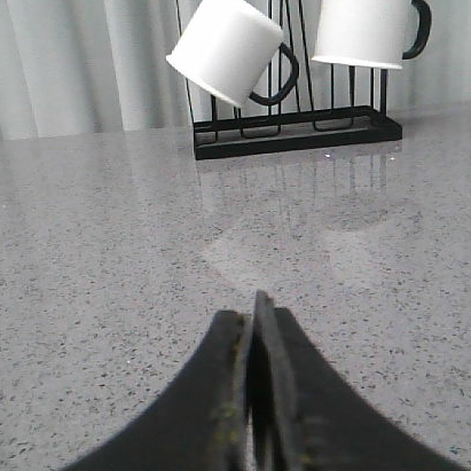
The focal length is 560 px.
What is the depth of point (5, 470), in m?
0.218
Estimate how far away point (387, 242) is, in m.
0.380
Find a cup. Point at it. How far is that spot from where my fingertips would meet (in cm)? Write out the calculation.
Where the fingertips would meet: pixel (248, 379), depth ≈ 11.6 cm
Cup: pixel (228, 44), depth ≈ 53.1 cm
Forward = object depth - fingertip depth = 53.1 - 11.6 = 41.5 cm
Right of the fingertips ≈ -2.0 cm
Down from the fingertips ≈ -19.7 cm
Straight-line distance = sqrt(forward^2 + right^2 + down^2) = sqrt(41.5^2 + (-2.0)^2 + (-19.7)^2) = 46.0 cm
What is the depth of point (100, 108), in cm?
77.2
